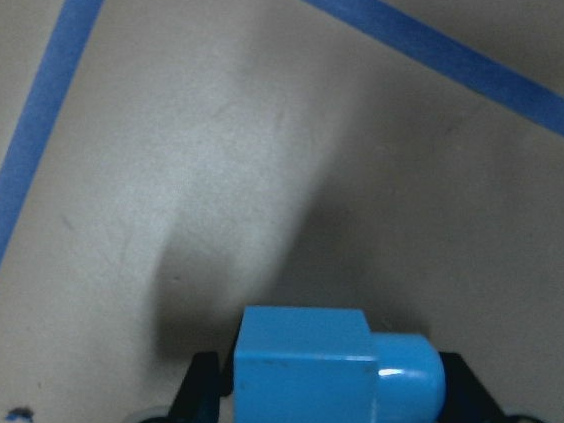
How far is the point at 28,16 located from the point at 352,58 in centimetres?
9.3

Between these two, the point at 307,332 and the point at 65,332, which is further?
the point at 65,332

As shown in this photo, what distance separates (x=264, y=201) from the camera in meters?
0.142

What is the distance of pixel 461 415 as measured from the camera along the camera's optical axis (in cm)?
12.7

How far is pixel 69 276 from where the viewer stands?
0.148 metres

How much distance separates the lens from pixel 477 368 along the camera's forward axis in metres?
0.150

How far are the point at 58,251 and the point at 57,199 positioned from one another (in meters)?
0.016

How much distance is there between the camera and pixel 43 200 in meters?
0.143

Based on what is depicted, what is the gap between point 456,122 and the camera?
0.135 meters

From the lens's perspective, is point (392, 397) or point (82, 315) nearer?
point (392, 397)

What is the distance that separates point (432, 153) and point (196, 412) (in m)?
0.097

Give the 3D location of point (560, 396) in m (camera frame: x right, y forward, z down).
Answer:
(0.092, 0.151, 0.061)

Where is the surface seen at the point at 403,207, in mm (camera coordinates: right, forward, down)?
(37, 141, -1)

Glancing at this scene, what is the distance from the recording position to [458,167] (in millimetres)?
138

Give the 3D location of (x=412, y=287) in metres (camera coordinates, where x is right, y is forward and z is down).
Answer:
(0.041, 0.146, 0.024)

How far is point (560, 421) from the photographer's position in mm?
153

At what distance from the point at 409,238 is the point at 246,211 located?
0.051 meters

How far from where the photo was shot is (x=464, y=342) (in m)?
0.149

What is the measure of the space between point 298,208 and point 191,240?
0.035 m

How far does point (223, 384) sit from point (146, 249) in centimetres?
4.9
